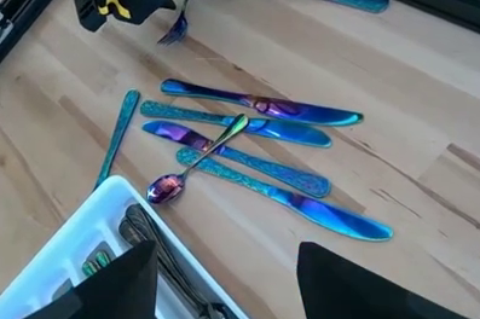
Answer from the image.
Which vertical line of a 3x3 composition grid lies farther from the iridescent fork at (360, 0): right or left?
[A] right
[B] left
[B] left
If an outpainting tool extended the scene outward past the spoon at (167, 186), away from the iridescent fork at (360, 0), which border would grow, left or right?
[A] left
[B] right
[A] left
